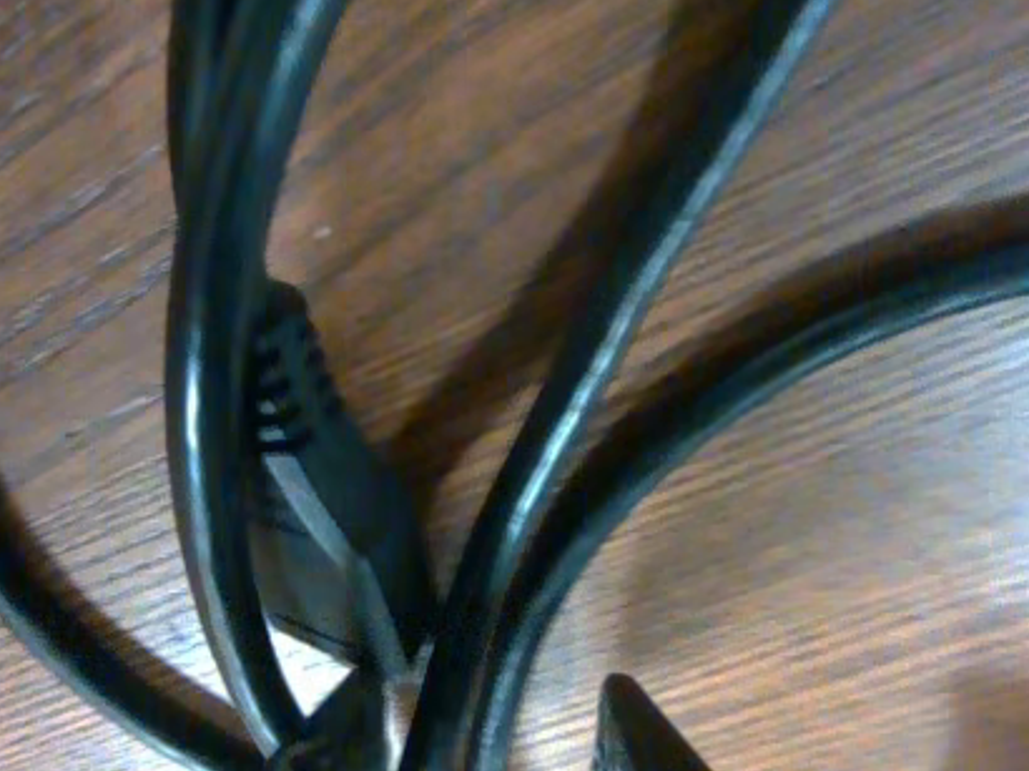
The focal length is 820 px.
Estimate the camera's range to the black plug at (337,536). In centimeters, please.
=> 7.8 centimeters
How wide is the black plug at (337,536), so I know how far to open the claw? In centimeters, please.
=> 1.4 centimeters
